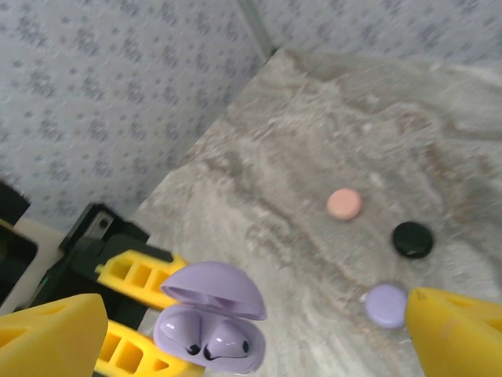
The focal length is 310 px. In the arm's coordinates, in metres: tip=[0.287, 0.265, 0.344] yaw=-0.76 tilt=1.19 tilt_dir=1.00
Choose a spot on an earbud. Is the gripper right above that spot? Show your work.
Earbud: pixel (227, 342)
Going straight down, the gripper lands: below the picture
Gap right in the picture: about -0.027 m
Gap up in the picture: about -0.002 m
Picture right, in the arm's axes = (cos(yaw), sin(yaw)) = (cos(-0.76), sin(-0.76)) = (0.725, -0.689)
Picture up, in the arm's axes = (-sin(yaw), cos(yaw)) = (0.689, 0.725)
Move = gap right * picture right + gap up * picture up = -0.027 * (0.725, -0.689) + (-0.002) * (0.689, 0.725) = (-0.021, 0.017) m
Goal = tip + move = (0.287, 0.265) + (-0.021, 0.017) = (0.266, 0.282) m
Length of the move = sqrt((-0.021)^2 + 0.017^2) = 0.027 m
Lined up (within 0.02 m)? 0.027 >= 0.02, so no
